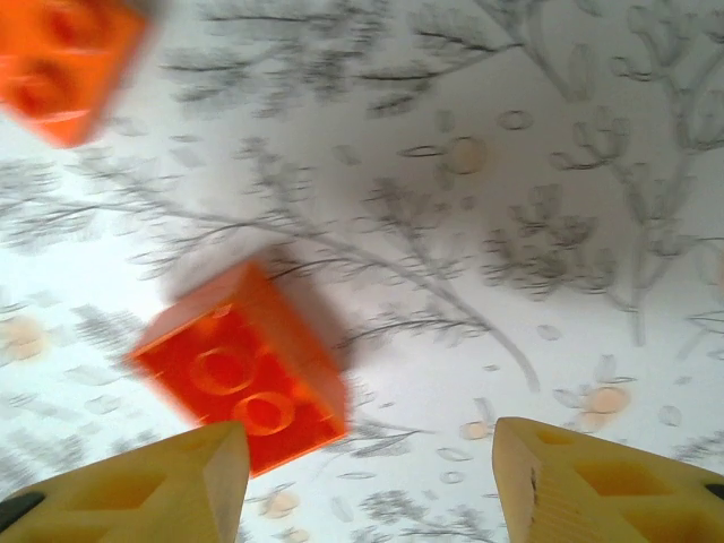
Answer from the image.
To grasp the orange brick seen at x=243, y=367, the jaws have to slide left.
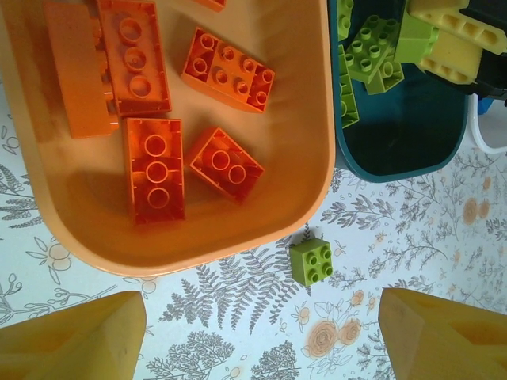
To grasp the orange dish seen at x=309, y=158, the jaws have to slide right.
